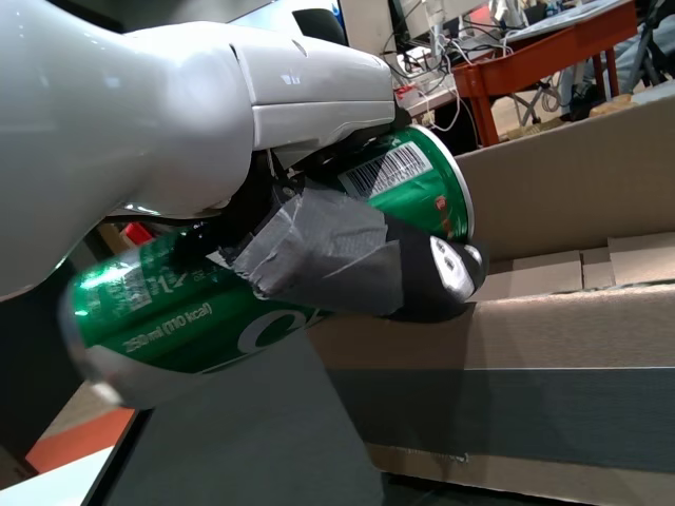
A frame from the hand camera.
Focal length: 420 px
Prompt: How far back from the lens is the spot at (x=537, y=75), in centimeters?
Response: 106 centimeters

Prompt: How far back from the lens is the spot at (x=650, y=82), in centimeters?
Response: 168 centimeters

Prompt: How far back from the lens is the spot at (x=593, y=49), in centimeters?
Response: 106 centimeters

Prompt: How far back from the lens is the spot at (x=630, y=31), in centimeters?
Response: 105 centimeters

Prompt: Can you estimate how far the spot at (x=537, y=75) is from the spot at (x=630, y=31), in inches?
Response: 10 inches

